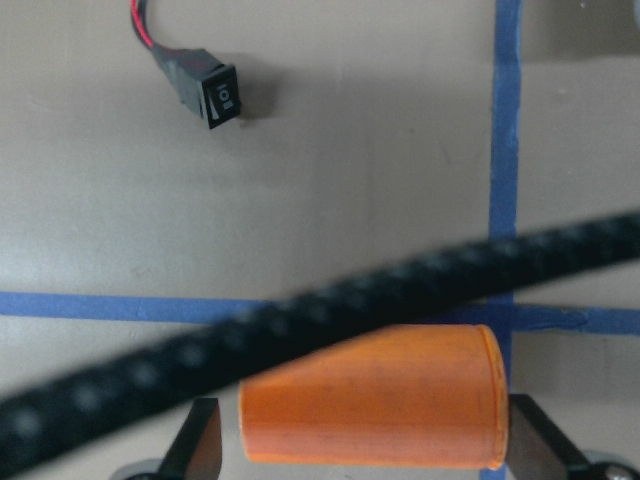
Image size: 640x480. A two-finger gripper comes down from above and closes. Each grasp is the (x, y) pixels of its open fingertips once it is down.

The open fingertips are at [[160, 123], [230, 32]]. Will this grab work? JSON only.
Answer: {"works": true}

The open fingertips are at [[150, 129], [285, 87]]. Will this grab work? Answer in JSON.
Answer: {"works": true}

